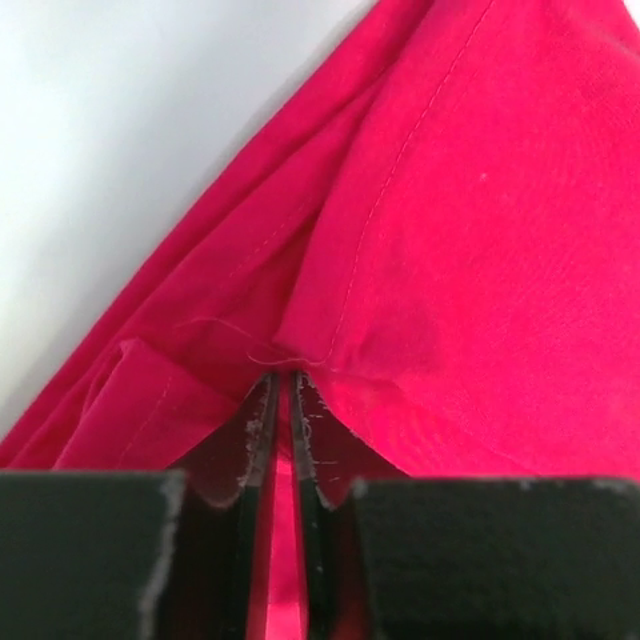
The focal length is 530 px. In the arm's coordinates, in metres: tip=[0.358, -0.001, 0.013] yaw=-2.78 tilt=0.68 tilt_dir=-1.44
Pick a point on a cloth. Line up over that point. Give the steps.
Cloth: at (462, 232)
Spot straight below the gripper: (270, 371)
Error right in the picture ≈ 0.057 m
Error up in the picture ≈ 0.040 m
Picture right, in the arm's axes = (cos(yaw), sin(yaw)) = (cos(-2.78), sin(-2.78)) = (-0.935, -0.354)
Picture up, in the arm's axes = (-sin(yaw), cos(yaw)) = (0.354, -0.935)
Move = error right × picture right + error up × picture up = 0.057 × (-0.935, -0.354) + 0.040 × (0.354, -0.935) = (-0.039, -0.058) m
New position = tip + move = (0.358, -0.001) + (-0.039, -0.058) = (0.319, -0.059) m
Distance to move = √((-0.039)² + (-0.058)²) = 0.070 m
Already lined up (within 0.02 m)? 0.070 ≥ 0.02, so no
